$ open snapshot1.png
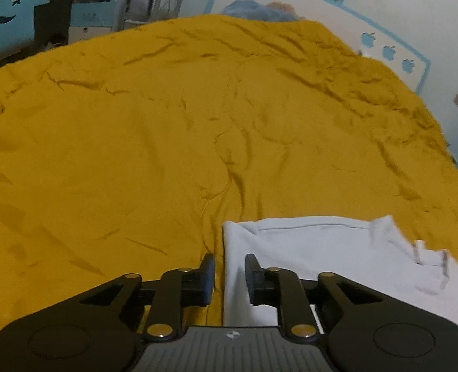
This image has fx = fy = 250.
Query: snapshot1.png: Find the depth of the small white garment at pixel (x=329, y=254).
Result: About 21 centimetres
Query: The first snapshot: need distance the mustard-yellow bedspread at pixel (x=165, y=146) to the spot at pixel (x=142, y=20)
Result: About 150 centimetres
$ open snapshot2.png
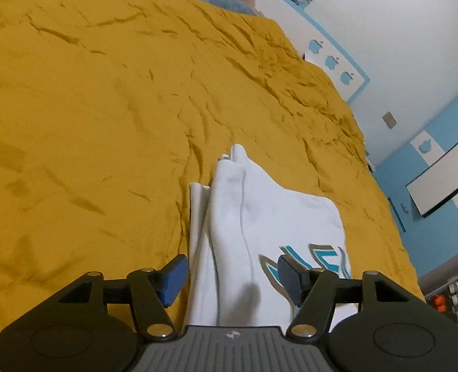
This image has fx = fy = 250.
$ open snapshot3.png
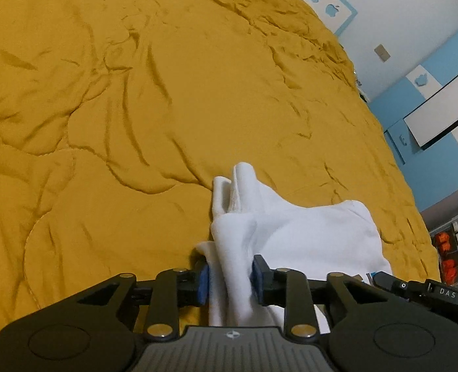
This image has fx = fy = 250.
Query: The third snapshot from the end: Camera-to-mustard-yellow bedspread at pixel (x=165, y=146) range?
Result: About 26 centimetres
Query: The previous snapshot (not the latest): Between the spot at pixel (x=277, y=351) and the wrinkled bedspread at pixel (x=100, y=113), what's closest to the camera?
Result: The spot at pixel (x=277, y=351)
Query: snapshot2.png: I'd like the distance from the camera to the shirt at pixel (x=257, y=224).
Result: About 23 centimetres
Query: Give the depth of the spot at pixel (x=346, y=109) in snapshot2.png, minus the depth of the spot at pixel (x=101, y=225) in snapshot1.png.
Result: 114 centimetres
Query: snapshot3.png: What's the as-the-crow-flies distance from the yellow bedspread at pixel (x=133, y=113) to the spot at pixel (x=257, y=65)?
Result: About 33 centimetres
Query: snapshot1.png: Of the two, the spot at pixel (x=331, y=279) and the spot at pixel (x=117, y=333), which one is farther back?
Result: The spot at pixel (x=331, y=279)
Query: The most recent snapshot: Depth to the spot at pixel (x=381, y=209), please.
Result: About 40 centimetres
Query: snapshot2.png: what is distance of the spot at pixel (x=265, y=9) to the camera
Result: About 132 centimetres
